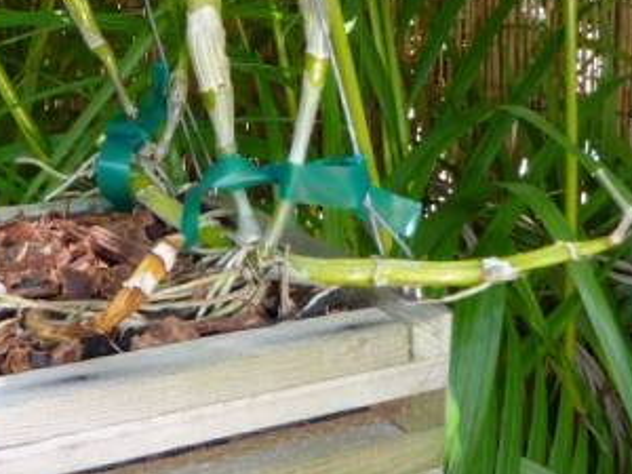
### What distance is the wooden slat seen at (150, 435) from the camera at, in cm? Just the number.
55.8

